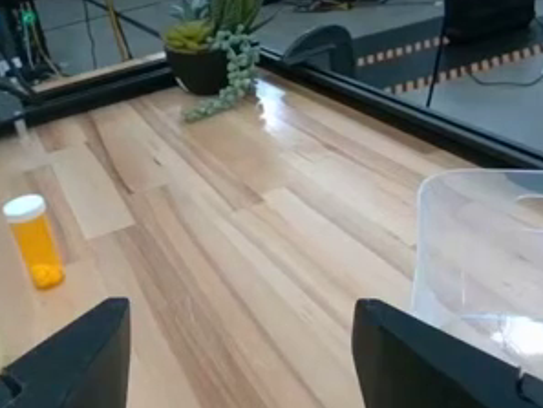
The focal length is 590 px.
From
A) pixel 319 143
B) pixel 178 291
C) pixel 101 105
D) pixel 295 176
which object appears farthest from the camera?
pixel 101 105

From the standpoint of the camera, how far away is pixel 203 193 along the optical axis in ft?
1.591

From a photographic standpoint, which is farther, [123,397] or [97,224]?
[97,224]

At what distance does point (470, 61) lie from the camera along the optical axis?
130.07 inches

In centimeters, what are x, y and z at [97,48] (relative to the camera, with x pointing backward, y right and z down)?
(-311.1, -94.6, -84.3)

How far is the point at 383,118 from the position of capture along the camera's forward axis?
0.579m

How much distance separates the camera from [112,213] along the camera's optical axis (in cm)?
47.0

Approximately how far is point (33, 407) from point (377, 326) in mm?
55

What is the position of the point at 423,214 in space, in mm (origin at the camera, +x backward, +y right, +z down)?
(-287, 70, 5)

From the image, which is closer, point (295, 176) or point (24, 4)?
point (295, 176)

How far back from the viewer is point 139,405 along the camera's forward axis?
28.5 centimetres

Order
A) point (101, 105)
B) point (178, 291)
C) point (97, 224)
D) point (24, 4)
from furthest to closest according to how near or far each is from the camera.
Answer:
point (24, 4) → point (101, 105) → point (97, 224) → point (178, 291)

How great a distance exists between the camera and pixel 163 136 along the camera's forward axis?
1.987 ft

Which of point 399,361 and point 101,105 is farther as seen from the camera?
point 101,105

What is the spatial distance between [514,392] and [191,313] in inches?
11.35

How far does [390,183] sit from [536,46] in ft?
10.894

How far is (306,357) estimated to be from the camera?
1.005 feet

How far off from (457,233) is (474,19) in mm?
3494

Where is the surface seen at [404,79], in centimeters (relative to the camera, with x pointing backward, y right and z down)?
(-316.2, 67.3, -63.9)

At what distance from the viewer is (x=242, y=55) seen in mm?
661

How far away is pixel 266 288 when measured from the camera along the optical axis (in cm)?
36.2

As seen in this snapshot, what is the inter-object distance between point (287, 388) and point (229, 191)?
0.734 ft

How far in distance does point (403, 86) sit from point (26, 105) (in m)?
2.611
